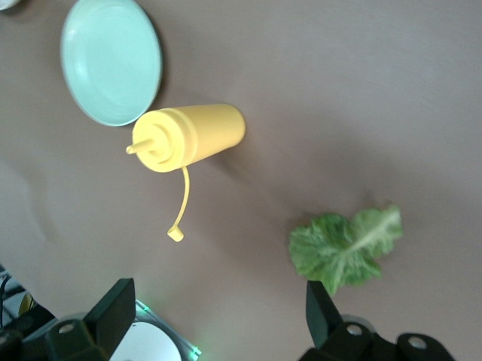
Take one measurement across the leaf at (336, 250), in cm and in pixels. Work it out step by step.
Actual span: about 15.6 cm
Opposite edges: (295, 266), (400, 228)
Span in the image = sqrt((400 - 295)^2 + (266 - 228)^2) = 112 px
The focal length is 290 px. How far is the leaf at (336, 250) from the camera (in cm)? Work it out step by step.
Distance = focal length * actual span / span in the image = 290 * 15.6 / 112 = 40.4 cm
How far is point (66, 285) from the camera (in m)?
0.712
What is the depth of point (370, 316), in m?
0.426
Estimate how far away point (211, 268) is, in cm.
51.8
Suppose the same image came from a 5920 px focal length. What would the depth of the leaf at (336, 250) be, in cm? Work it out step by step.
Distance = focal length * actual span / span in the image = 5920 * 15.6 / 112 = 824.6 cm
